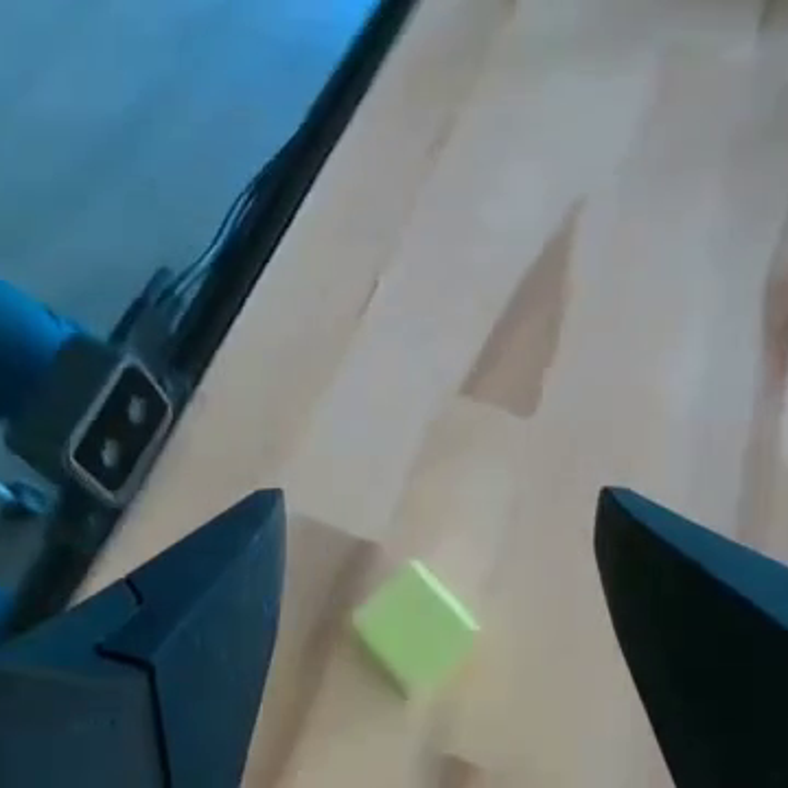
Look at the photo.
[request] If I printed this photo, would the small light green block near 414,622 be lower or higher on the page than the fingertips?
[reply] In the photo, the small light green block near 414,622 appears lower than the fingertips.
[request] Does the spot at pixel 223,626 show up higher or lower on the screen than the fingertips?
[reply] In the picture, the spot at pixel 223,626 appears lower than the fingertips.
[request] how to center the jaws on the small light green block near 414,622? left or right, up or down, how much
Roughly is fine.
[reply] 0 centimetres left and 9 centimetres down, roughly.
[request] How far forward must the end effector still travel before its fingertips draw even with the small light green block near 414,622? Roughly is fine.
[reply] 9 centimetres along the approach axis.
